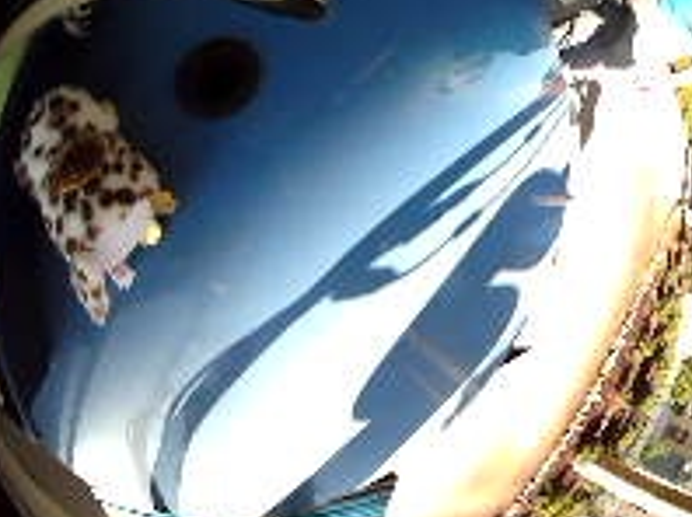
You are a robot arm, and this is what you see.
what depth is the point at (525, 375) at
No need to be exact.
70 in.

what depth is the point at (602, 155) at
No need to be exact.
62 in.

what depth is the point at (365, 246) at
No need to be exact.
10 in.

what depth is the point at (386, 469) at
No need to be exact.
13 in.

